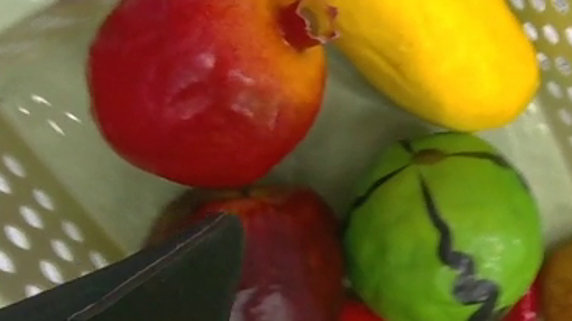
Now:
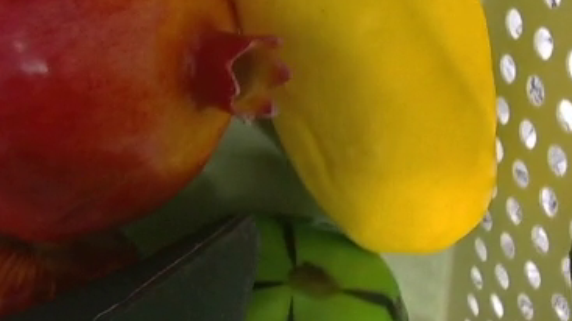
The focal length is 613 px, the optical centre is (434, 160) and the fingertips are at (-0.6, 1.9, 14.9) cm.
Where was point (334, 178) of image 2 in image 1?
[405, 76]
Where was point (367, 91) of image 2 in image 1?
[389, 1]
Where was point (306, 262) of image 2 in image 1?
[420, 150]
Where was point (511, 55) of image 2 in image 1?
out of view
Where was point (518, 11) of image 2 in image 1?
out of view
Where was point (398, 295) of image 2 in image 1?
[501, 155]
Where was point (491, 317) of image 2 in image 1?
out of view
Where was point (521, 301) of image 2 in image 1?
out of view
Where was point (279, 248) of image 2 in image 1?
[402, 151]
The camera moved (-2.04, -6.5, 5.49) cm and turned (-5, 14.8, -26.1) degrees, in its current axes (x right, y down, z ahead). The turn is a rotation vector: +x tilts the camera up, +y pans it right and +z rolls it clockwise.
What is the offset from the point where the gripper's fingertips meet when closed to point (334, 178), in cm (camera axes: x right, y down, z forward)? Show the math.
In image 1: (405, 76)
Lens distortion: small
Corrected for the turn = (405, 76) rotated by (5, -14.8, 26.1) degrees = (300, -23)
Shift in y = -23 − 178 = -201 px
Pixels from centre = -23 − 160 = -183 px
Depth = (focal length × move down − pixels from centre × move ahead) / shift = (613 × (-6.5) − (-183) × 5.49) / (-201) = (-3984.5 − (-1004.67)) / (-201) = -2979.83 / (-201) = 14.8 cm
Right of the camera = (x − centre x) × depth / focal length = (334 − 434) × 14.8 / 613 = -2.4 cm
Down from the camera = (y − centre y) × depth / focal length = (178 − 160) × 14.8 / 613 = 0.4 cm
Offset = (right, down, depth) − fingertips = (-2.4, 0.4, 14.8) − (-0.6, 1.9, 14.9) = (-1.8, -1.5, -0.1) cm
Between the fingers? maybe
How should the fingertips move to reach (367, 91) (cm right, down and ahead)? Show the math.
In image 1: (389, 1)
Lens distortion: small
Corrected for the turn = (389, 1) rotated by (5, -14.8, 26.1) degrees = (320, -104)
Shift in y = -104 − 91 = -195 px
Pixels from centre = -104 − 160 = -264 px
Depth = (focal length × move down − pixels from centre × move ahead) / shift = (613 × (-6.5) − (-264) × 5.49) / (-195) = (-3984.5 − (-1449.36)) / (-195) = -2535.14 / (-195) = 13.0 cm
Right of the camera = (x − centre x) × depth / focal length = (367 − 434) × 13.0 / 613 = -1.4 cm
Down from the camera = (y − centre y) × depth / focal length = (91 − 160) × 13.0 / 613 = -1.5 cm
Offset = (right, down, depth) − fingertips = (-1.4, -1.5, 13.0) − (-0.6, 1.9, 14.9) = (-0.8, -3.4, -1.9) cm
Between the fingers? no
